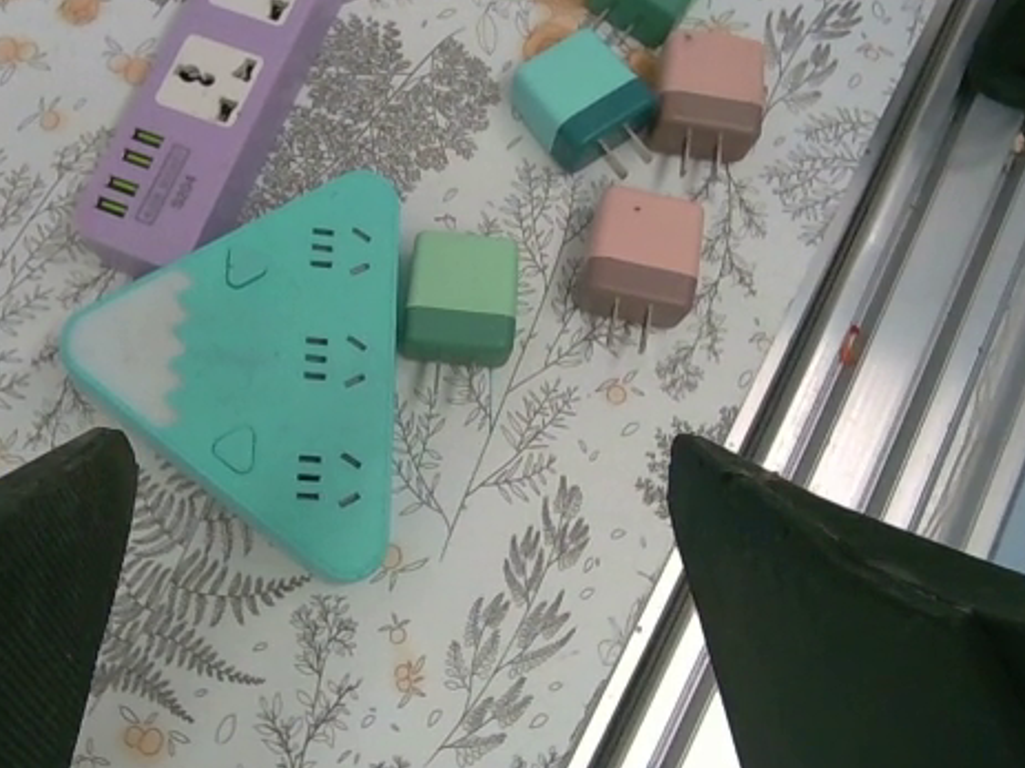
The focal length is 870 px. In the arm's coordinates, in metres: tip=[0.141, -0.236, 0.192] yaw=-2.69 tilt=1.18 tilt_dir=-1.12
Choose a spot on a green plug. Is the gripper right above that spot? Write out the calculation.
Green plug: at (459, 315)
Spot straight below the gripper: (402, 541)
Error right in the picture ~ 0.022 m
Error up in the picture ~ 0.079 m
Picture right, in the arm's axes = (cos(yaw), sin(yaw)) = (cos(-2.69), sin(-2.69)) = (-0.900, -0.436)
Picture up, in the arm's axes = (-sin(yaw), cos(yaw)) = (0.436, -0.900)
Move = error right * picture right + error up * picture up = 0.022 * (-0.900, -0.436) + 0.079 * (0.436, -0.900) = (0.015, -0.081) m
Goal = tip + move = (0.141, -0.236) + (0.015, -0.081) = (0.156, -0.317) m
Distance to move = sqrt(0.015**2 + (-0.081)**2) = 0.082 m
Lined up (within 0.02 m)? 0.082 >= 0.02, so no
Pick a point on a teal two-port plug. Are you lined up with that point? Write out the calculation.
Teal two-port plug: at (578, 96)
Spot straight below the gripper: (402, 541)
Error right in the picture ~ 0.072 m
Error up in the picture ~ 0.171 m
Picture right, in the arm's axes = (cos(yaw), sin(yaw)) = (cos(-2.69), sin(-2.69)) = (-0.900, -0.436)
Picture up, in the arm's axes = (-sin(yaw), cos(yaw)) = (0.436, -0.900)
Move = error right * picture right + error up * picture up = 0.072 * (-0.900, -0.436) + 0.171 * (0.436, -0.900) = (0.010, -0.185) m
Goal = tip + move = (0.141, -0.236) + (0.010, -0.185) = (0.151, -0.421) m
Distance to move = sqrt(0.010**2 + (-0.185)**2) = 0.185 m
Lined up (within 0.02 m)? 0.185 >= 0.02, so no
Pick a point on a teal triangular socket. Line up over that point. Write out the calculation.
Teal triangular socket: at (244, 355)
Spot straight below the gripper: (402, 541)
Error right in the picture ~ -0.054 m
Error up in the picture ~ 0.060 m
Picture right, in the arm's axes = (cos(yaw), sin(yaw)) = (cos(-2.69), sin(-2.69)) = (-0.900, -0.436)
Picture up, in the arm's axes = (-sin(yaw), cos(yaw)) = (0.436, -0.900)
Move = error right * picture right + error up * picture up = -0.054 * (-0.900, -0.436) + 0.060 * (0.436, -0.900) = (0.075, -0.030) m
Goal = tip + move = (0.141, -0.236) + (0.075, -0.030) = (0.216, -0.266) m
Distance to move = sqrt(0.075**2 + (-0.030)**2) = 0.081 m
Already lined up (within 0.02 m)? 0.081 >= 0.02, so no
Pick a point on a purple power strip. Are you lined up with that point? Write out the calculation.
Purple power strip: at (169, 184)
Spot straight below the gripper: (402, 541)
Error right in the picture ~ -0.088 m
Error up in the picture ~ 0.130 m
Picture right, in the arm's axes = (cos(yaw), sin(yaw)) = (cos(-2.69), sin(-2.69)) = (-0.900, -0.436)
Picture up, in the arm's axes = (-sin(yaw), cos(yaw)) = (0.436, -0.900)
Move = error right * picture right + error up * picture up = -0.088 * (-0.900, -0.436) + 0.130 * (0.436, -0.900) = (0.136, -0.079) m
Goal = tip + move = (0.141, -0.236) + (0.136, -0.079) = (0.277, -0.315) m
Distance to move = sqrt(0.136**2 + (-0.079)**2) = 0.157 m
Lined up (within 0.02 m)? 0.157 >= 0.02, so no
